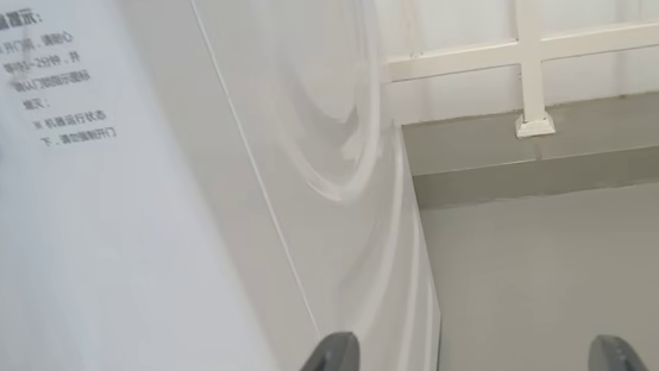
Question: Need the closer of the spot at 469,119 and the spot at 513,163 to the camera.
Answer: The spot at 513,163.

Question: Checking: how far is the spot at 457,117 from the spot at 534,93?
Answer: 198 millimeters.

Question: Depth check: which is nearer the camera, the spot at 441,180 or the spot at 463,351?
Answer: The spot at 463,351.

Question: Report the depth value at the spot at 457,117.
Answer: 1286 millimeters.

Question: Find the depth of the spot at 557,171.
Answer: 1037 millimeters.

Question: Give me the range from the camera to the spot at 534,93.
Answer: 1131 millimeters.

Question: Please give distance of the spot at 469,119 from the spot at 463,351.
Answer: 653 millimeters.

